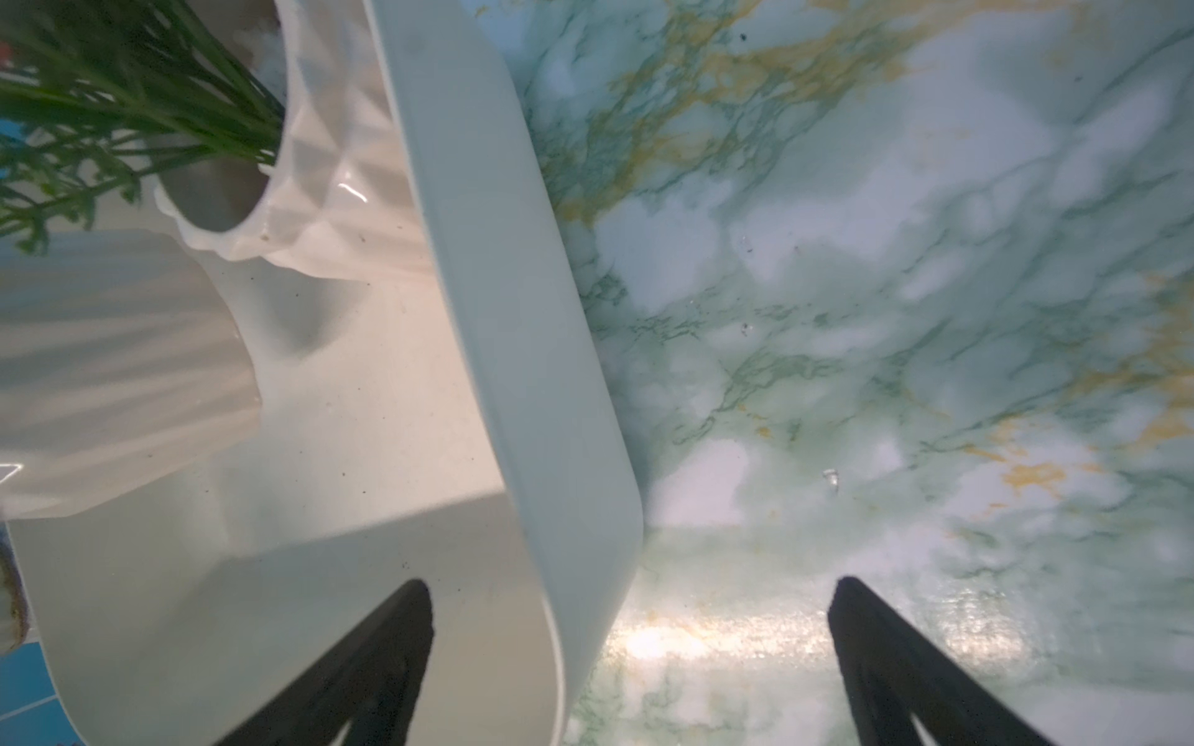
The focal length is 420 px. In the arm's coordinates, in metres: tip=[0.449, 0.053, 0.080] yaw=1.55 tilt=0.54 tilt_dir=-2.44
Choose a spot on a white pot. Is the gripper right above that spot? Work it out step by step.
White pot: at (333, 216)
Going straight down, the gripper lands at: (687, 496)
Offset right in the image ~ -0.088 m
Offset up in the image ~ 0.088 m
Image right, in the arm's axes = (cos(yaw), sin(yaw)) = (cos(1.55), sin(1.55)) = (0.021, 1.000)
Image up, in the arm's axes = (-sin(yaw), cos(yaw)) = (-1.000, 0.021)
Move = offset right * image right + offset up * image up = -0.088 * (0.021, 1.000) + 0.088 * (-1.000, 0.021) = (-0.090, -0.086) m
New position = tip + move = (0.449, 0.053) + (-0.090, -0.086) = (0.359, -0.033) m
Length of the move = sqrt((-0.090)**2 + (-0.086)**2) = 0.124 m
Lined up (within 0.02 m)? 0.124 >= 0.02, so no
